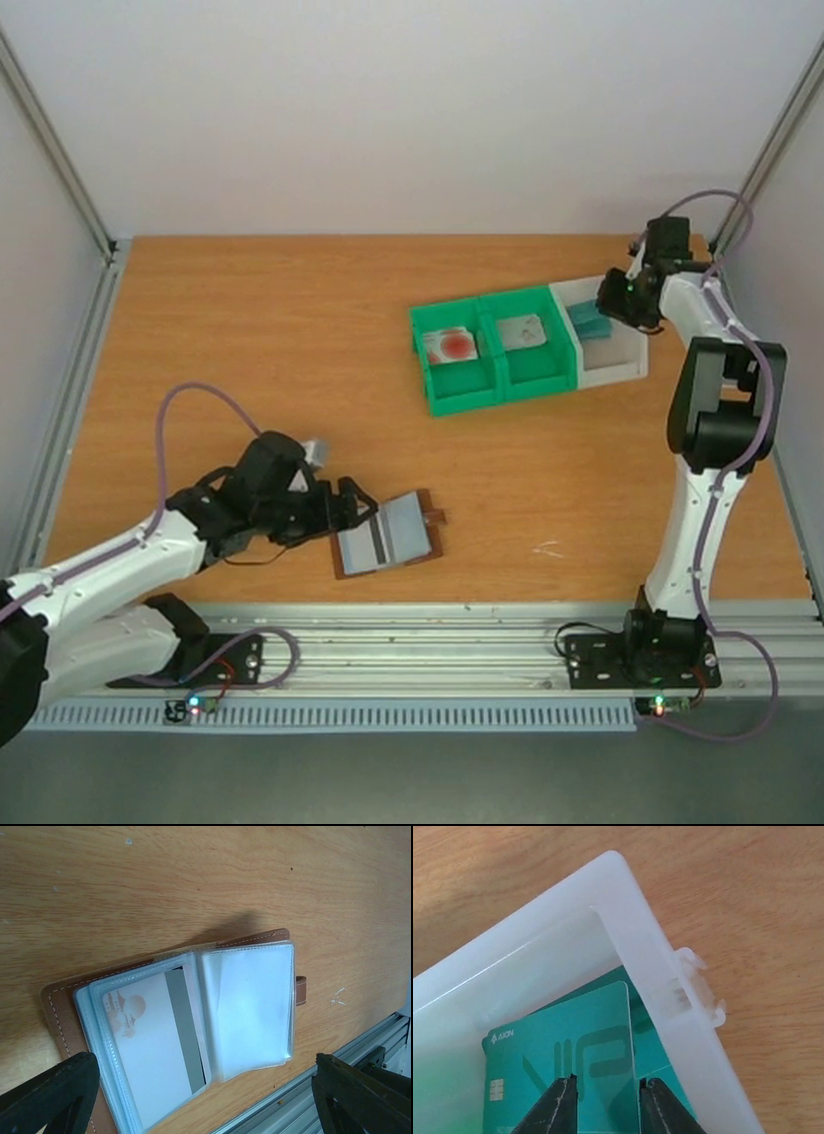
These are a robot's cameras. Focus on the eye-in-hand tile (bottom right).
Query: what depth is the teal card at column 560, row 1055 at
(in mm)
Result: That's 121 millimeters.
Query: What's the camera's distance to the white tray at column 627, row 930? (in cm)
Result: Close to 7.6 centimeters.
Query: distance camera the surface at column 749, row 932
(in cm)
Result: The depth is 14.1 centimeters.
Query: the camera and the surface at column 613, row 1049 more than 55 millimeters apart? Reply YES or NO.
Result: YES.
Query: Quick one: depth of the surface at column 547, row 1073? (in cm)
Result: Around 12.3 centimeters.
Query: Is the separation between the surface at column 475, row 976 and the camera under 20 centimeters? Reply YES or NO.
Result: YES.
